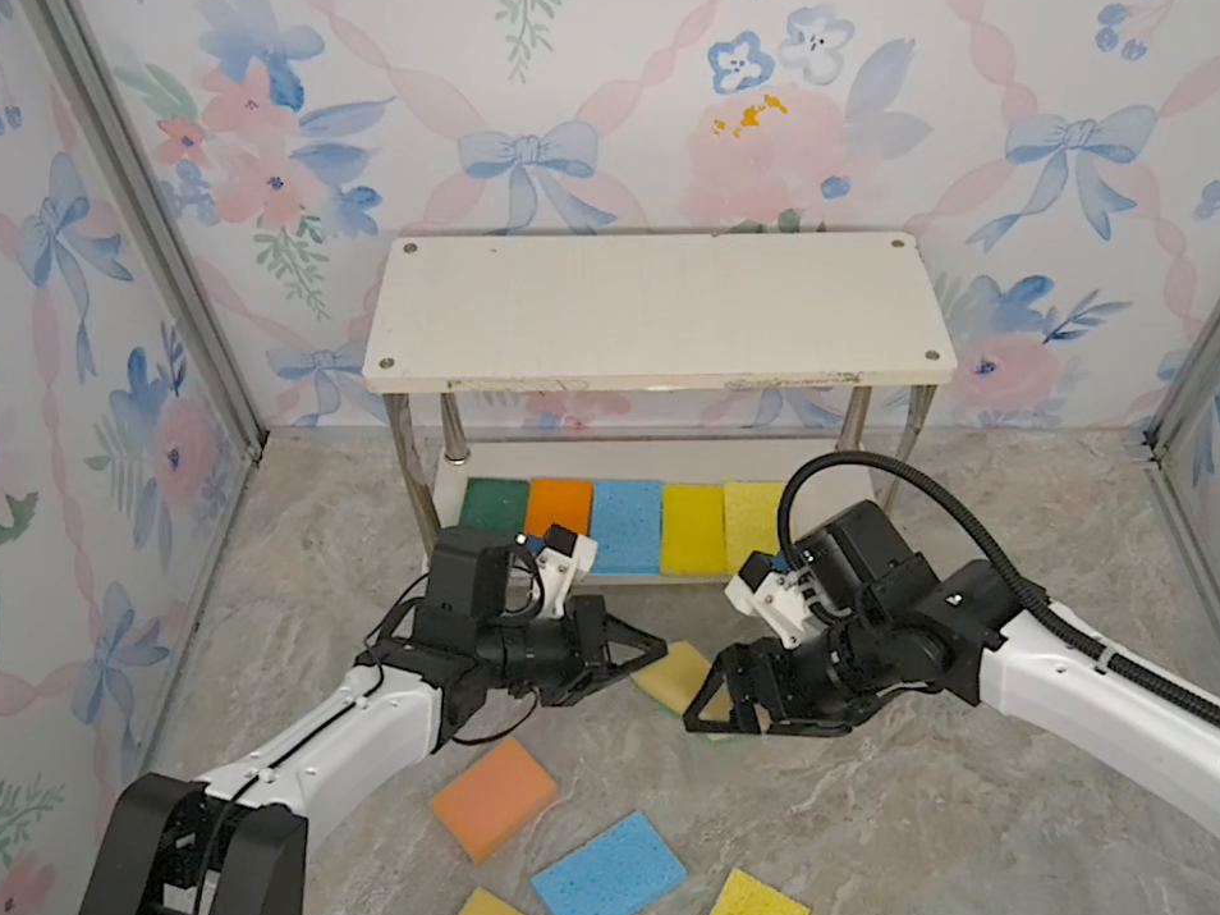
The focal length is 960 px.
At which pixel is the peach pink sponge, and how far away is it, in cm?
(491, 803), 90.9 cm
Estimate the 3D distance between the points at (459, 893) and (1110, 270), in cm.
95.8
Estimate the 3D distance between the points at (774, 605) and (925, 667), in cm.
18.7
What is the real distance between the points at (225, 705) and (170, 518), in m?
0.244
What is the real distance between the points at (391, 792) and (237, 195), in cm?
64.1
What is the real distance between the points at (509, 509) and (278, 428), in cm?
41.9
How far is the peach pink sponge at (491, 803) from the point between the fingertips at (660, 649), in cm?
23.2
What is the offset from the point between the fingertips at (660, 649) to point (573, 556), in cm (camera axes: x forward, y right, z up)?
-1.7, -7.5, 8.3
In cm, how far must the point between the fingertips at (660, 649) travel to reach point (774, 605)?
12.6
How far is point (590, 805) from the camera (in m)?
0.924
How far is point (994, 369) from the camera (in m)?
1.196
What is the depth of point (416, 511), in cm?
93.7
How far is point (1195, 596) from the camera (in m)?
1.097
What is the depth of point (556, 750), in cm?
95.9
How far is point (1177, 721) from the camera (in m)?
0.500
